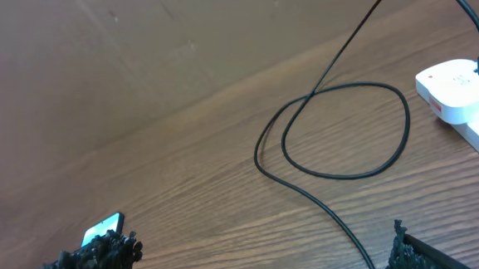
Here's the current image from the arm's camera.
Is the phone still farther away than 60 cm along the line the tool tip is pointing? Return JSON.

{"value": false}

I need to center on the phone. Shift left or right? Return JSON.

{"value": "left"}

